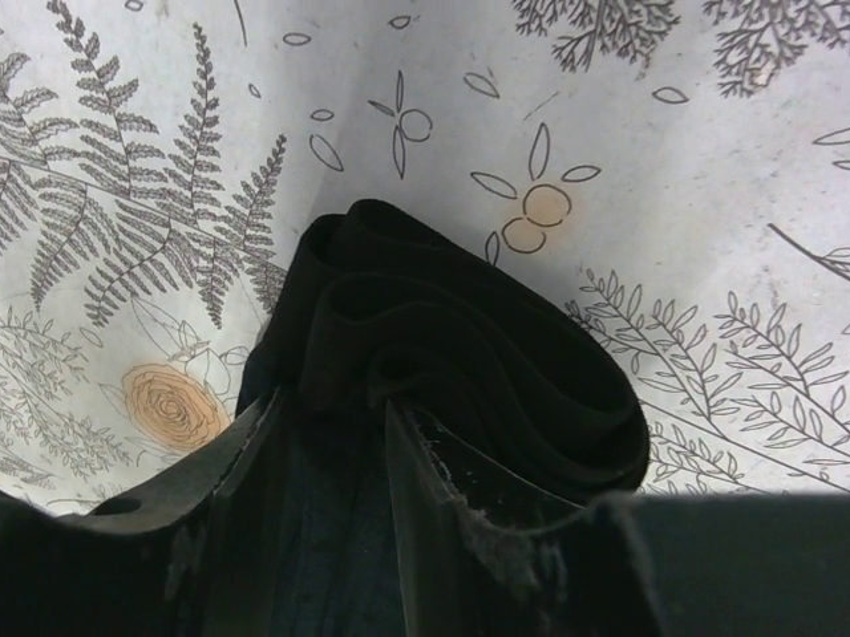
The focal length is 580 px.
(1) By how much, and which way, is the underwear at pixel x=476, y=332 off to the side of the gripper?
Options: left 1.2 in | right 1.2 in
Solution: right 1.2 in
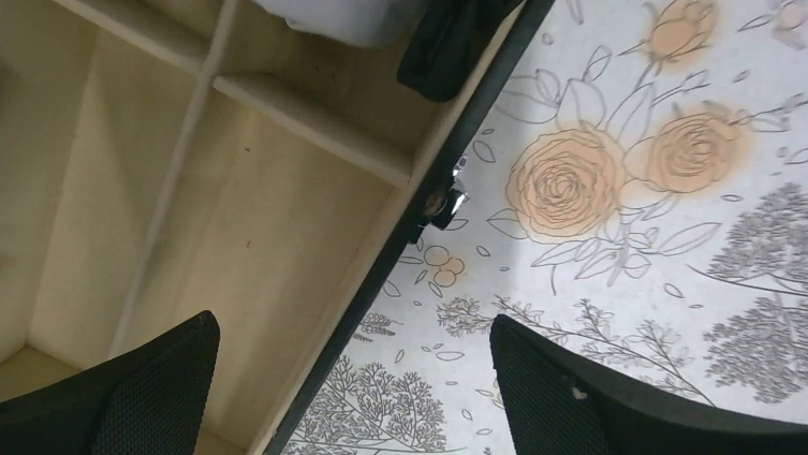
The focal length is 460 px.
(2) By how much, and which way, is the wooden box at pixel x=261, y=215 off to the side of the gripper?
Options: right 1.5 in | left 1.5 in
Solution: left 1.5 in
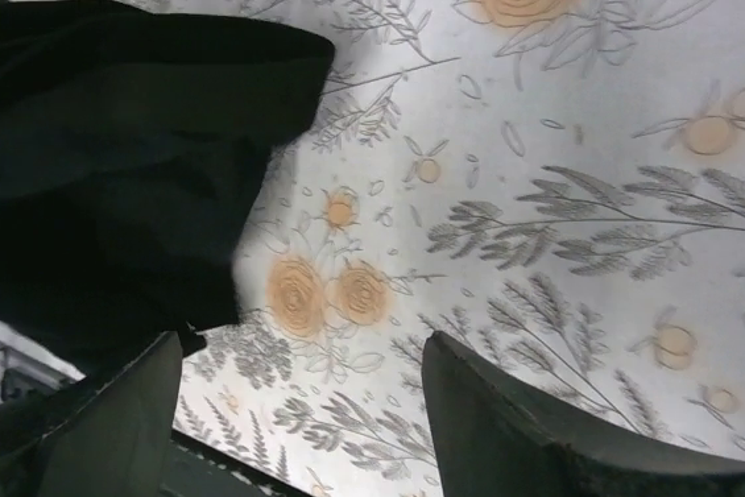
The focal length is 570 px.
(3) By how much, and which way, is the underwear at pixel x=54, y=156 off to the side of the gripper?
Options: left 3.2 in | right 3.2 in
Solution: left 3.2 in
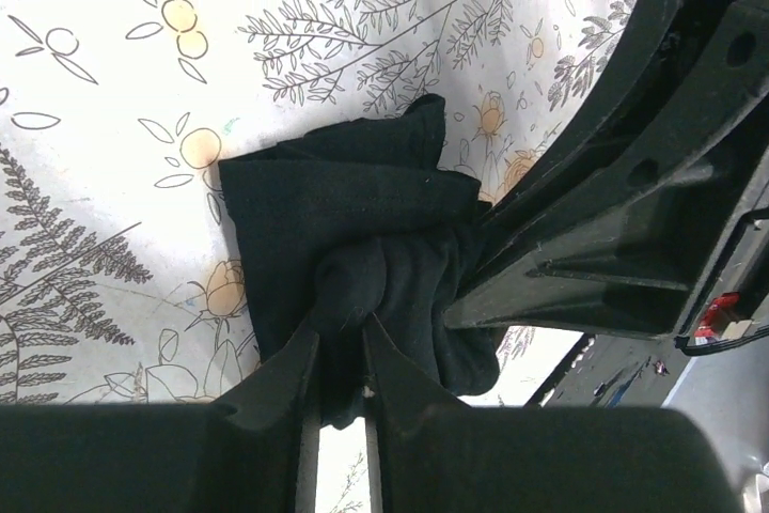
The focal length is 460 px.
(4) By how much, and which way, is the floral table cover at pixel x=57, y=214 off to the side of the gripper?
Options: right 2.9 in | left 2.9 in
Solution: left 2.9 in
